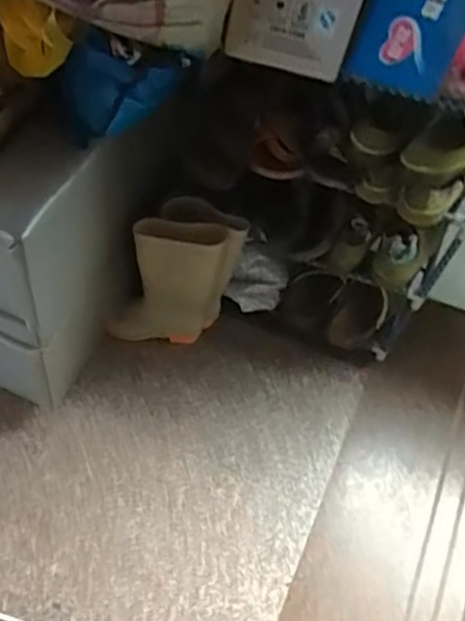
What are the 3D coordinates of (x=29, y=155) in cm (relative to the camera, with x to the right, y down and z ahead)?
(-31.6, -24.1, 98.5)

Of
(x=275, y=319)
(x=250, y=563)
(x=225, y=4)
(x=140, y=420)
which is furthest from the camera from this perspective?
(x=275, y=319)

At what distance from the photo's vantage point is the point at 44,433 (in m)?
1.222

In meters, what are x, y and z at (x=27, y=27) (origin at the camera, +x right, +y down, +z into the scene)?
(-0.281, -0.385, 0.872)

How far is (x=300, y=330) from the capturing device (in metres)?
1.435

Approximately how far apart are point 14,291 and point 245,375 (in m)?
0.564

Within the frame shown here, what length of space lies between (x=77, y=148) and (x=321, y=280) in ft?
2.113

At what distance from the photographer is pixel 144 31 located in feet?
2.763

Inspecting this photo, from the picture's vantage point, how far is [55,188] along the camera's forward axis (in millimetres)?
912

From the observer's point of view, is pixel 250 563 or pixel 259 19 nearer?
pixel 259 19

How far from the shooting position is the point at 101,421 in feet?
4.128

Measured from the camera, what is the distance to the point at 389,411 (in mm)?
1367

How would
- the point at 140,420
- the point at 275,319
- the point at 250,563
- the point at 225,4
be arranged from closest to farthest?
the point at 225,4 < the point at 250,563 < the point at 140,420 < the point at 275,319

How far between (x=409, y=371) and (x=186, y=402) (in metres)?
0.476

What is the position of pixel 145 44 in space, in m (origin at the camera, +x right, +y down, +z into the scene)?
(-0.118, -0.351, 0.866)

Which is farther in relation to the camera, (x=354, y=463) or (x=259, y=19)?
(x=354, y=463)

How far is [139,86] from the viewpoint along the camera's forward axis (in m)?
0.943

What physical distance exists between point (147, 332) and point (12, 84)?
0.575m

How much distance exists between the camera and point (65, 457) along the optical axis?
119.8 centimetres

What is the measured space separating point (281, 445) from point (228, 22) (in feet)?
2.497

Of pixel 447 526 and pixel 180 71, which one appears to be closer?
pixel 180 71

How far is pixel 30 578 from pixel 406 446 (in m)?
0.749

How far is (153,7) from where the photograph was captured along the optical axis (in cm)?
81.4
